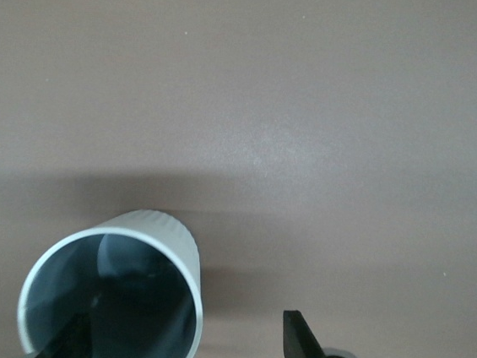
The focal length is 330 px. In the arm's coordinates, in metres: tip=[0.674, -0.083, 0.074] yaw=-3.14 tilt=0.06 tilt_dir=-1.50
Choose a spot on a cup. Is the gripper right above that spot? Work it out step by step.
Cup: at (111, 311)
Where the gripper would land: (187, 317)
Error right in the picture ≈ -0.052 m
Error up in the picture ≈ -0.015 m
Picture right, in the arm's axes = (cos(yaw), sin(yaw)) = (cos(-3.14), sin(-3.14)) = (-1.000, -0.002)
Picture up, in the arm's axes = (-sin(yaw), cos(yaw)) = (0.002, -1.000)
Move = error right × picture right + error up × picture up = -0.052 × (-1.000, -0.002) + (-0.015) × (0.002, -1.000) = (0.052, 0.015) m
New position = tip + move = (0.674, -0.083) + (0.052, 0.015) = (0.726, -0.068) m
Length of the move = √(0.052² + 0.015²) = 0.054 m
Lined up (within 0.02 m)? 0.054 ≥ 0.02, so no
